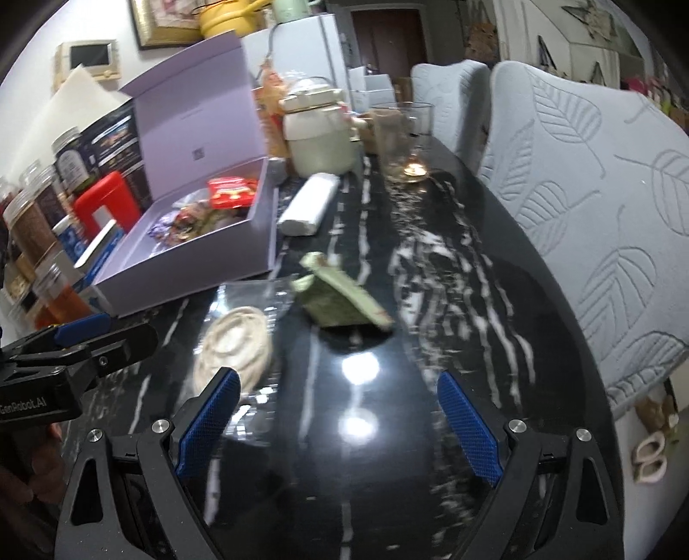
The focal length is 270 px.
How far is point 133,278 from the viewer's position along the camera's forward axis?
0.22m

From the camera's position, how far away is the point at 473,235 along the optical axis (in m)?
0.24

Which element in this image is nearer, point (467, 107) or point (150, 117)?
point (150, 117)

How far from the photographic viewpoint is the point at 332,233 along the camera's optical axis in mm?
277

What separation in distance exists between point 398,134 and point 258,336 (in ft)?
0.94

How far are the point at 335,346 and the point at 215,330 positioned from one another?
90mm

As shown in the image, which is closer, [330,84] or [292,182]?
[330,84]

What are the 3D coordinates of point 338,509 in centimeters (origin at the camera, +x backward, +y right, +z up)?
(-10.7, 0.0, -11.4)

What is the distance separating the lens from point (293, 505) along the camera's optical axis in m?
0.11

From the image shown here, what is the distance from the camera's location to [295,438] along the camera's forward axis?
140 mm

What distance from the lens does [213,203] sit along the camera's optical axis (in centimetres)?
26.1

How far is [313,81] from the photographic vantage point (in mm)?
291

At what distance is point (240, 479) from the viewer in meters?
0.12

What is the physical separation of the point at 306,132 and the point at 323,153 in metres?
0.04

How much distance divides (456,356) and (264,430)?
132mm

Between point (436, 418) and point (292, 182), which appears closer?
point (436, 418)

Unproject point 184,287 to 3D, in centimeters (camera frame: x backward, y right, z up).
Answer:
(-24.4, -16.1, 0.6)

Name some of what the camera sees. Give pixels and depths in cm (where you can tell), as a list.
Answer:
- glass (401,142)
- white roll (308,207): 28.8 cm
- green folded packet (345,302): 16.9 cm
- white pot (319,134): 31.9 cm
